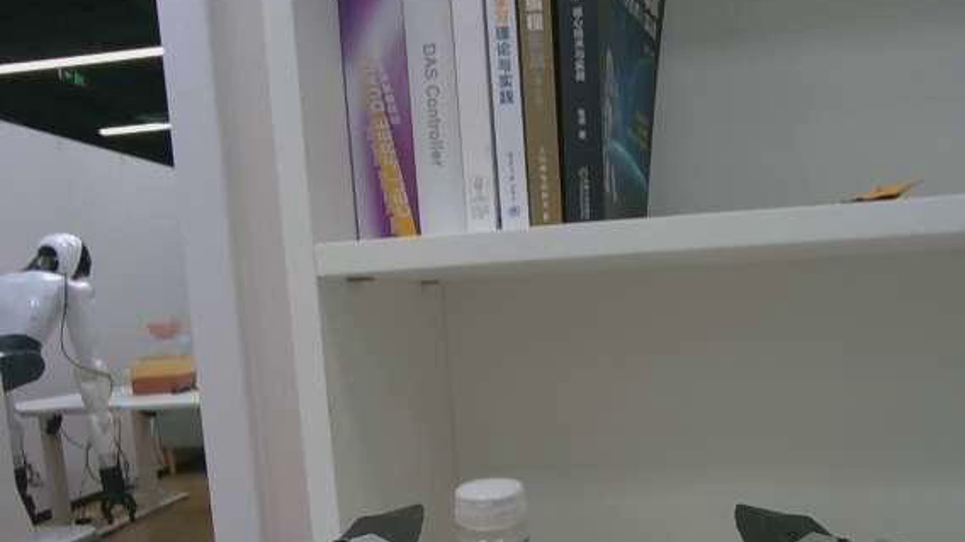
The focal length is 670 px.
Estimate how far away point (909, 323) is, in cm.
56.0
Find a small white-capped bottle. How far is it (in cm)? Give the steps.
Location: (488, 507)
Endpoints: (457, 529), (526, 525)
Apparent size = √((526 − 457)² + (529 − 525)²) = 69 px
Actual size ≈ 3.9 cm
Distance = focal length × actual size ÷ apparent size = 670 × 3.9 ÷ 69 = 37.9 cm
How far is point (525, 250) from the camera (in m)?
0.361
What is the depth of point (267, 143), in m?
0.635
